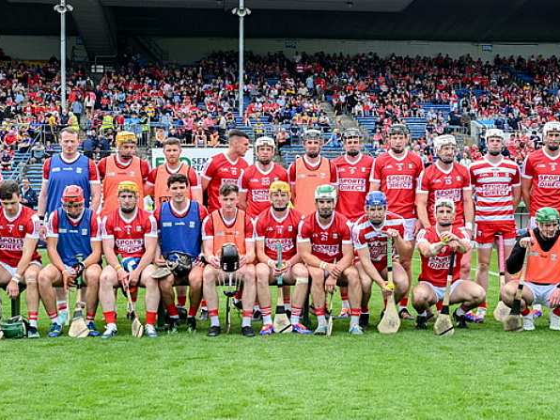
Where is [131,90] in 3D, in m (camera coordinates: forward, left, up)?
(32.93, 5.15, 4.13)

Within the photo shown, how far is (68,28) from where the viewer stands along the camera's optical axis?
38.3 meters

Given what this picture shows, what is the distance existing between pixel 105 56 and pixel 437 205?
30516mm

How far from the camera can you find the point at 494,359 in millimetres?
7104

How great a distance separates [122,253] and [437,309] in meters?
3.09

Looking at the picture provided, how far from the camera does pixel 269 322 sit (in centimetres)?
863

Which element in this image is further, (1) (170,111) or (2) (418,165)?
(1) (170,111)

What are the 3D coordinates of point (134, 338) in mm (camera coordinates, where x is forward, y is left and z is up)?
(8358, 1274, -1130)

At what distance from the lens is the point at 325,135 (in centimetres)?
2839

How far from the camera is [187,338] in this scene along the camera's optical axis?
8.36m

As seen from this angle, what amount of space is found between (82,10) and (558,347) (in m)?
28.9

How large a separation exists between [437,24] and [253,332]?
1318 inches

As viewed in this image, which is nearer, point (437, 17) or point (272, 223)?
point (272, 223)

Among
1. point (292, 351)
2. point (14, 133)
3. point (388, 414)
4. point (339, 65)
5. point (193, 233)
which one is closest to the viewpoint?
point (388, 414)

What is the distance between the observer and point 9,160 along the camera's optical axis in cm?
2583

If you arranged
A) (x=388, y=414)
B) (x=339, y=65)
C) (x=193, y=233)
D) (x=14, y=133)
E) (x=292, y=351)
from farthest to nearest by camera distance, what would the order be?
(x=339, y=65)
(x=14, y=133)
(x=193, y=233)
(x=292, y=351)
(x=388, y=414)

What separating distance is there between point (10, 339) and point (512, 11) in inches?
1325

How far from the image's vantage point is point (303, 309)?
9107 mm

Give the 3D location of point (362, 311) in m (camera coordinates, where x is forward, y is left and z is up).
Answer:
(9.21, -0.80, -0.99)

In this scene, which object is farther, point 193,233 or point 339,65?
point 339,65

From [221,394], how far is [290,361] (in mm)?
1216

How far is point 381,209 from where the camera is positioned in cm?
867

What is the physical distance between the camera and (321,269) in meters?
8.67
